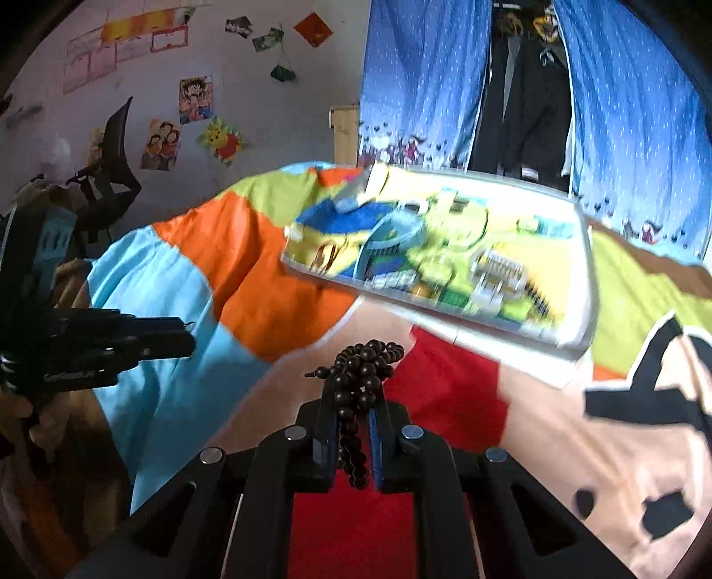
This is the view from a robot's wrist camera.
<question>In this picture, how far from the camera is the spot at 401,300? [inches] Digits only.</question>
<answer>10</answer>
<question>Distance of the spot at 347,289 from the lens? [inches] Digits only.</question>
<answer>12</answer>
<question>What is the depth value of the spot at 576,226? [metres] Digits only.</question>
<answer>0.26</answer>
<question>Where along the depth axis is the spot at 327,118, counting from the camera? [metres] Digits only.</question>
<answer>2.06</answer>
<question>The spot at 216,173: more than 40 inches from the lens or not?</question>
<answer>yes</answer>
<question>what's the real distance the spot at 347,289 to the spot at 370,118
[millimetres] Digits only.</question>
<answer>1212</answer>
